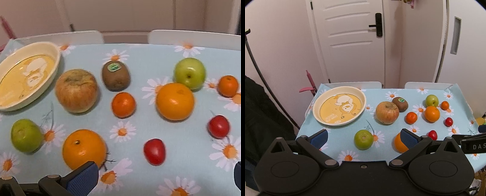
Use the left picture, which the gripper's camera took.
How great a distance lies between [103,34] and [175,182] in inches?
56.57

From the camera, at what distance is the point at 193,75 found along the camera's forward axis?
12.63 inches

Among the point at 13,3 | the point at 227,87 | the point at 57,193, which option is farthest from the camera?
the point at 13,3

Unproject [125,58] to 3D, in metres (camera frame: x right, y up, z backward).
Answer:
(0.008, 0.082, -0.435)

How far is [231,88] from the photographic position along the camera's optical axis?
1.019ft

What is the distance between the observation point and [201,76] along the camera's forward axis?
12.55 inches

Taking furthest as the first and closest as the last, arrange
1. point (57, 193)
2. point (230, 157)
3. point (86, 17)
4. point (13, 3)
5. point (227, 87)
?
point (86, 17) → point (13, 3) → point (227, 87) → point (230, 157) → point (57, 193)

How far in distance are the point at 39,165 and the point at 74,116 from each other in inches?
4.07

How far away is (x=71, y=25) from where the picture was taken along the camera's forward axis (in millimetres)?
1542

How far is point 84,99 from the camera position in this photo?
0.329m

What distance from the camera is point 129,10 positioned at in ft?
4.399

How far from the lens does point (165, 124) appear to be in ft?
1.047

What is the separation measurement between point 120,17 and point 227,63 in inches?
45.62

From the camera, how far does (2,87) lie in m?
0.459

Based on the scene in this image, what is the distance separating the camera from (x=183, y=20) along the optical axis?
4.250 feet

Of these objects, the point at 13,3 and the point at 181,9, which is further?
the point at 181,9

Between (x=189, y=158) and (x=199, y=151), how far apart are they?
0.063 ft

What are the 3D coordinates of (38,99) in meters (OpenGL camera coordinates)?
(-0.168, -0.001, -0.412)

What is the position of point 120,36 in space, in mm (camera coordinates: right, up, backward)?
(-9, 453, -1542)

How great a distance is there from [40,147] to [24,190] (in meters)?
0.275

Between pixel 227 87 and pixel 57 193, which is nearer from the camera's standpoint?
pixel 57 193

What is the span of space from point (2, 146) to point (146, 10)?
1.220 meters

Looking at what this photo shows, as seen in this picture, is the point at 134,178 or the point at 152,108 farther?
the point at 152,108
